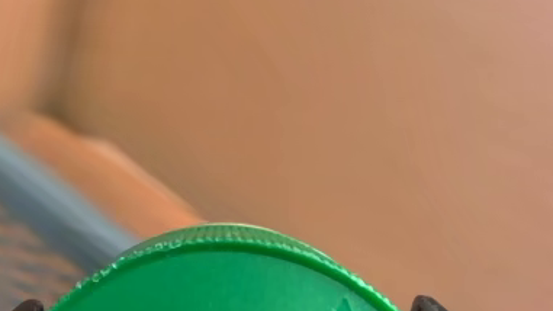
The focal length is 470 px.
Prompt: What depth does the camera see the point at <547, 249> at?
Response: 22.5 in

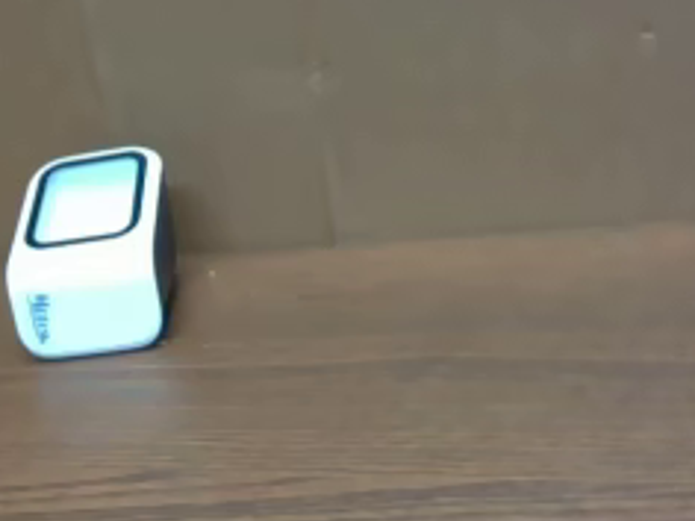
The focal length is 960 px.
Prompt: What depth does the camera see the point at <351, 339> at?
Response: 20.6 in

